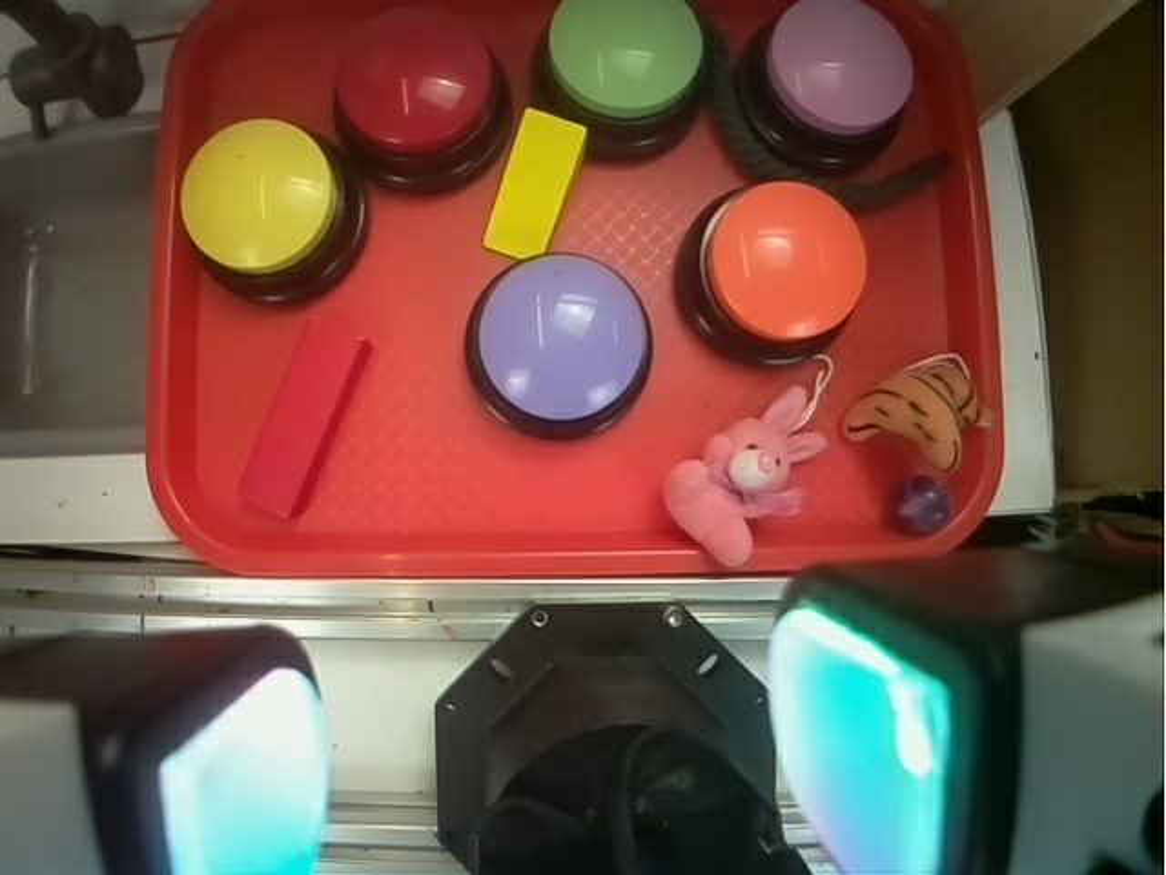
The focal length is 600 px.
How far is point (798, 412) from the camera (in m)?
0.296
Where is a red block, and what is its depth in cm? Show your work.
Location: (303, 416)
Edge pixels: (263, 513), (342, 328)
Size in the image = sqrt((342 - 263)^2 + (513 - 328)^2) = 201 px
Physical size ≈ 9.5 cm
Depth = focal length * physical size / size in the image = 600 * 9.5 / 201 = 28.4 cm
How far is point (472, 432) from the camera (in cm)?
29.7
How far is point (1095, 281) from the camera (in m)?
0.301
